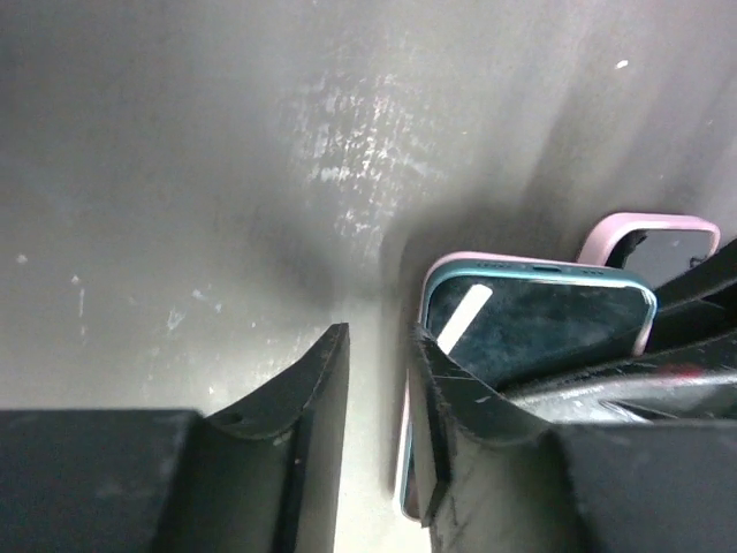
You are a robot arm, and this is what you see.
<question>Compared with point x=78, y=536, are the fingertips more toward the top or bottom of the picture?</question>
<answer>The fingertips are closer to the top edge than point x=78, y=536.</answer>
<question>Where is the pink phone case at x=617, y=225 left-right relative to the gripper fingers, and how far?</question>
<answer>9.5 centimeters to the right, approximately.</answer>
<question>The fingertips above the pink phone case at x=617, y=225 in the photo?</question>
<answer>No.</answer>
